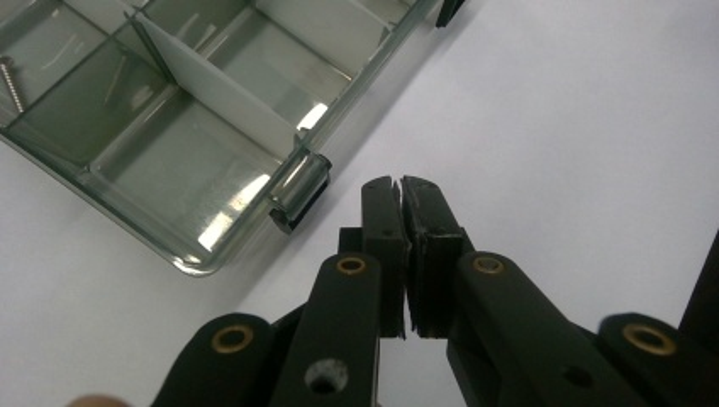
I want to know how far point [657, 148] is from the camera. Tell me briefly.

Point [657, 148] lies at roughly 0.188 metres from the camera.

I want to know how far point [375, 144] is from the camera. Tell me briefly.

Point [375, 144] lies at roughly 0.161 metres from the camera.

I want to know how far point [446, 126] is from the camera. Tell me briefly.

Point [446, 126] lies at roughly 0.169 metres from the camera.

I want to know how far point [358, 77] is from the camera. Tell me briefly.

Point [358, 77] lies at roughly 0.118 metres from the camera.

